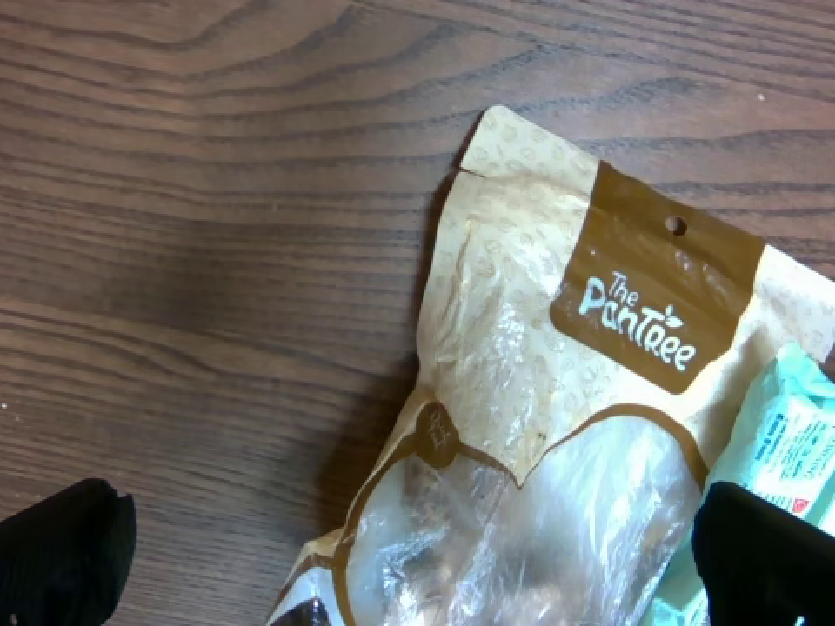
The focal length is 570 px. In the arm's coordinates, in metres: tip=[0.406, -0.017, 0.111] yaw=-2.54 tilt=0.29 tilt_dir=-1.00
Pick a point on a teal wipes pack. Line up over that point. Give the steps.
Teal wipes pack: at (834, 452)
Going straight down, the gripper lands at: (388, 353)
Gap right in the image ≈ 0.144 m
Gap up in the image ≈ -0.024 m
Image right, in the arm's axes = (cos(yaw), sin(yaw)) = (cos(-2.54), sin(-2.54)) = (-0.824, -0.566)
Image up, in the arm's axes = (-sin(yaw), cos(yaw)) = (0.566, -0.824)
Move = gap right · image right + gap up · image up = 0.144 · (-0.824, -0.566) + (-0.024) · (0.566, -0.824) = (-0.132, -0.062) m
New position = tip + move = (0.406, -0.017) + (-0.132, -0.062) = (0.274, -0.079) m
Distance to move = √((-0.132)² + (-0.062)²) = 0.146 m
Already lined up (within 0.02 m)? 0.146 ≥ 0.02, so no
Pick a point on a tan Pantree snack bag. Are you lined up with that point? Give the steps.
Tan Pantree snack bag: at (613, 310)
Going straight down, the gripper lands at: (388, 353)
Gap right in the image ≈ 0.072 m
Gap up in the image ≈ 0.021 m
Image right, in the arm's axes = (cos(yaw), sin(yaw)) = (cos(-2.54), sin(-2.54)) = (-0.824, -0.566)
Image up, in the arm's axes = (-sin(yaw), cos(yaw)) = (0.566, -0.824)
Move = gap right · image right + gap up · image up = 0.072 · (-0.824, -0.566) + 0.021 · (0.566, -0.824) = (-0.047, -0.058) m
New position = tip + move = (0.406, -0.017) + (-0.047, -0.058) = (0.359, -0.075) m
Distance to move = √((-0.047)² + (-0.058)²) = 0.075 m
Lined up (within 0.02 m)? 0.075 ≥ 0.02, so no
